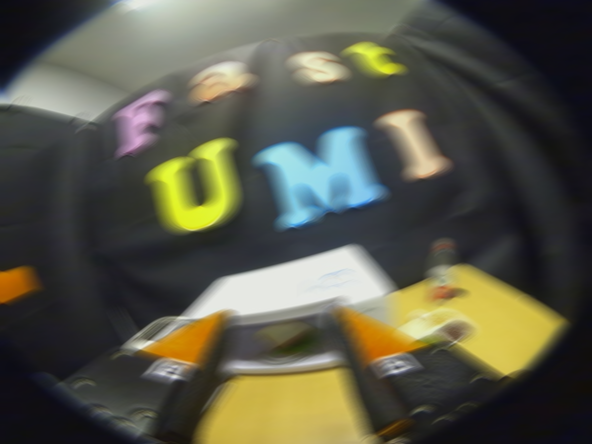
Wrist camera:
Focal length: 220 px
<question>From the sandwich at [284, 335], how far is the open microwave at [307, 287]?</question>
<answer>Somewhere around 179 mm.</answer>
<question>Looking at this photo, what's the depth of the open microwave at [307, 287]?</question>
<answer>About 409 mm.</answer>
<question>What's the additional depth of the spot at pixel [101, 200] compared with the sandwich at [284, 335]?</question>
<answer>Roughly 179 mm.</answer>
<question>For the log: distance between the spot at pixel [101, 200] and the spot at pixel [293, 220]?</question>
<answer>About 851 mm.</answer>
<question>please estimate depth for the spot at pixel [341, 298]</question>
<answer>I'd say 329 mm.</answer>
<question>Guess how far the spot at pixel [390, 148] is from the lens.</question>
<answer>Estimated at 660 mm.</answer>
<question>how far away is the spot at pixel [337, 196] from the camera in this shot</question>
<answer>Around 670 mm.</answer>
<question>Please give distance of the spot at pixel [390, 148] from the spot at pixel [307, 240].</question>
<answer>My estimate is 472 mm.</answer>
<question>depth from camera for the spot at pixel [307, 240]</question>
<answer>Estimated at 673 mm.</answer>
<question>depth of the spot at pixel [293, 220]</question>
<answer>That's 671 mm.</answer>
